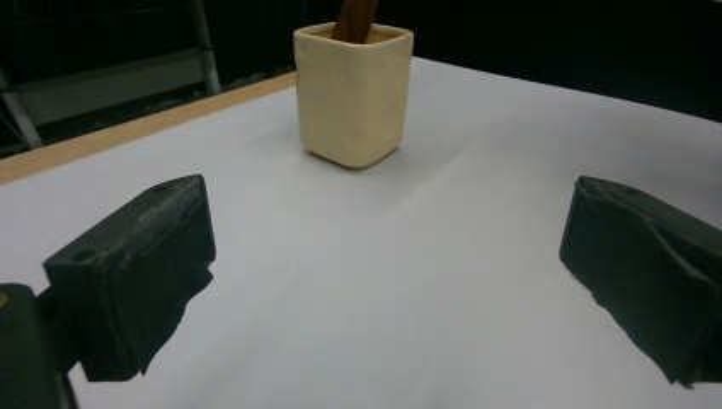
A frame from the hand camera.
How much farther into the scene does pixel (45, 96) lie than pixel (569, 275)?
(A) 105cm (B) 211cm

A

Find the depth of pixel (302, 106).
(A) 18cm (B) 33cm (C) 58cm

B

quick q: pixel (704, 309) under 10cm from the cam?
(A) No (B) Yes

B

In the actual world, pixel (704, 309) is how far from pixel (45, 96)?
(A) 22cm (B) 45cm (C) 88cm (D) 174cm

D

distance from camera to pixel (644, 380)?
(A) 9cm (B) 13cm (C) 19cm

C

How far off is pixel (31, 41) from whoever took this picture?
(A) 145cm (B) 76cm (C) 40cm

A

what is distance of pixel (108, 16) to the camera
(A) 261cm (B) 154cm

B

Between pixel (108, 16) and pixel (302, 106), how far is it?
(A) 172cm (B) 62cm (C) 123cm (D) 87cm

A

